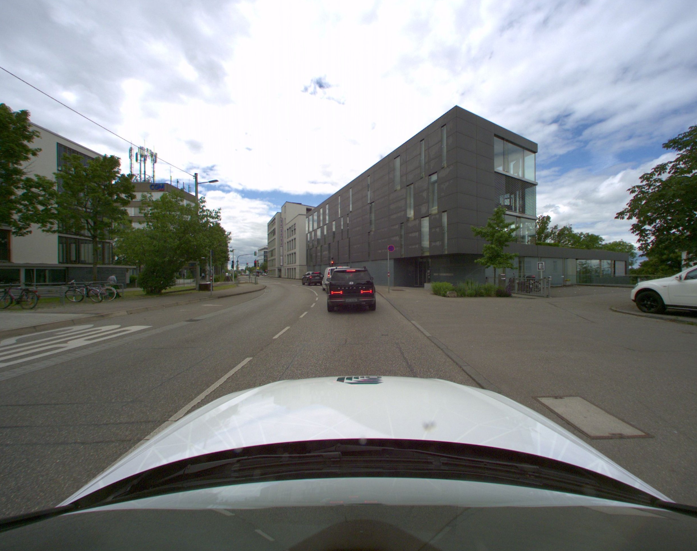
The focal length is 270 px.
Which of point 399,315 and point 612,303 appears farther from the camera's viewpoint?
point 612,303

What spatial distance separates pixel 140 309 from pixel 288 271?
63.0 metres

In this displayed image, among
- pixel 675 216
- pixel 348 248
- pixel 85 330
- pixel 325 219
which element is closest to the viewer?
pixel 85 330

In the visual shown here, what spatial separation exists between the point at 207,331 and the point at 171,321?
9.68ft

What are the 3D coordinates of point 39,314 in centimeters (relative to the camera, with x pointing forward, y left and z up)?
(986, 1075, -133)

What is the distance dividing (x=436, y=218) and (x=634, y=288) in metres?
13.1

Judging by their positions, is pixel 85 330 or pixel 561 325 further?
pixel 85 330

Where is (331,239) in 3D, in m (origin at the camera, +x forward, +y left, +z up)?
(42.87, 2.65, 5.61)

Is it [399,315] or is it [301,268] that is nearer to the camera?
[399,315]

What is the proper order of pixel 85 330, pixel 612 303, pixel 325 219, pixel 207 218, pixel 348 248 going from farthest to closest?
pixel 325 219
pixel 348 248
pixel 207 218
pixel 612 303
pixel 85 330

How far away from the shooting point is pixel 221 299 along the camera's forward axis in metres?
17.2

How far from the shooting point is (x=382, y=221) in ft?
93.6

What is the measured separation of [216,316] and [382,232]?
68.4 ft

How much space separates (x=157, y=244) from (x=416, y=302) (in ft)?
45.3

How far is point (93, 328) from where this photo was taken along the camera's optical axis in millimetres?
8358

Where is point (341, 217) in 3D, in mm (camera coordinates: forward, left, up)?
(39029, 971, 8213)

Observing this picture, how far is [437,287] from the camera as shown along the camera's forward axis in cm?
1679

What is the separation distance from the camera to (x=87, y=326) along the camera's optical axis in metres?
8.60

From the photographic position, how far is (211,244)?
18266 mm

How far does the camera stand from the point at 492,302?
495 inches

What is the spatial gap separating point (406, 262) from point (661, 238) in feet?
59.7

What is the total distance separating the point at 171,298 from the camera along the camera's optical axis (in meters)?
15.9

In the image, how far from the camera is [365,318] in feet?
29.7
